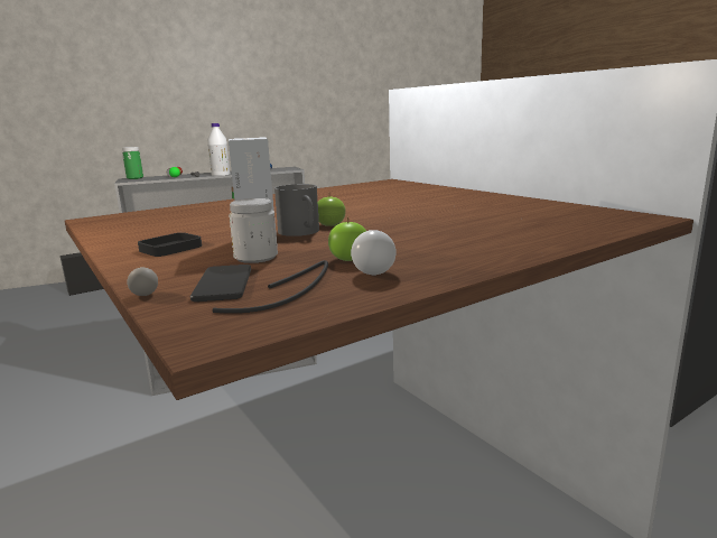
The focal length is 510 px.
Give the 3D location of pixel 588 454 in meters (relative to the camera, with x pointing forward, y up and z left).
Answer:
(1.373, -0.501, -0.622)

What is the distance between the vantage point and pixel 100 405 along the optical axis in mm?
2011

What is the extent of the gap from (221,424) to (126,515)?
18.15 inches

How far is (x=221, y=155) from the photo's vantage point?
6.289ft

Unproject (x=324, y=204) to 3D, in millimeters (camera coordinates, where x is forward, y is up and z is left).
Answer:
(1073, 136, 72)

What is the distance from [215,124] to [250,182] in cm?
109.6

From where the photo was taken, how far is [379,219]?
1161mm

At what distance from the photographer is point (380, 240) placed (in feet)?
2.398

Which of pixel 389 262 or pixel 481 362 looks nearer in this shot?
pixel 389 262

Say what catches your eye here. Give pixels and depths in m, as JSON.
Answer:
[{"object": "jar", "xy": [253, 230], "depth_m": 0.828}, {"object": "ball", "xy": [142, 281], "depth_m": 0.687}, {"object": "tray", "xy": [170, 248], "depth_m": 0.920}, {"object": "phone", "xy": [222, 283], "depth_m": 0.726}]

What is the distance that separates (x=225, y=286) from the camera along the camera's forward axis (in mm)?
711

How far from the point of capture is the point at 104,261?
89.1 centimetres

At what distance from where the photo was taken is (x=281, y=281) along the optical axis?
73.4 centimetres

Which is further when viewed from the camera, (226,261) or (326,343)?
(226,261)

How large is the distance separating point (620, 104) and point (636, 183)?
0.582 ft

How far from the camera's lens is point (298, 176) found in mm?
2094

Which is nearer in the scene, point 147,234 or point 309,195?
point 309,195

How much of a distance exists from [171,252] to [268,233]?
0.682ft
